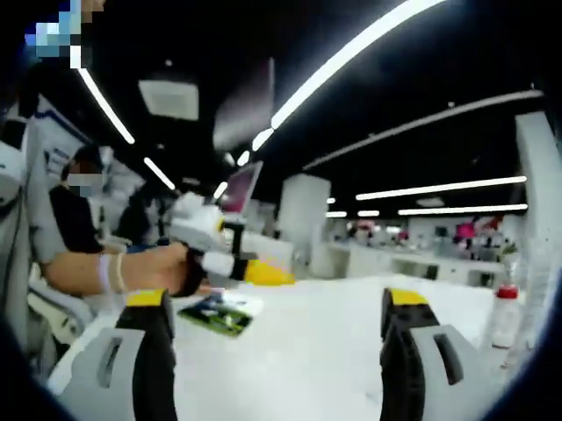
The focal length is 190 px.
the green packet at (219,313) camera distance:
0.29 m.
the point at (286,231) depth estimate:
4.68 m.
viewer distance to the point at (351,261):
2.91 m.
